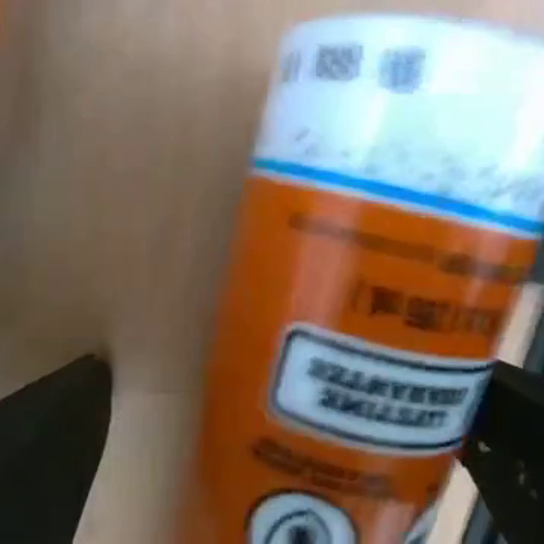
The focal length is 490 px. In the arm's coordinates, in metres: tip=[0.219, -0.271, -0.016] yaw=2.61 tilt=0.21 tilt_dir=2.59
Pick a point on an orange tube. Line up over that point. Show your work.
Orange tube: pixel (371, 347)
Where the gripper would land: (268, 361)
Offset right in the image ≈ 0.002 m
Offset up in the image ≈ 0.023 m
Image right, in the arm's axes = (cos(yaw), sin(yaw)) = (cos(2.61), sin(2.61)) = (-0.862, 0.507)
Image up, in the arm's axes = (-sin(yaw), cos(yaw)) = (-0.507, -0.862)
Move = offset right * image right + offset up * image up = 0.002 * (-0.862, 0.507) + 0.023 * (-0.507, -0.862) = (-0.013, -0.019) m
Goal = tip + move = (0.219, -0.271) + (-0.013, -0.019) = (0.206, -0.290) m
Length of the move = sqrt((-0.013)^2 + (-0.019)^2) = 0.023 m
Lined up to begin with (within 0.02 m)? 0.023 >= 0.02, so no
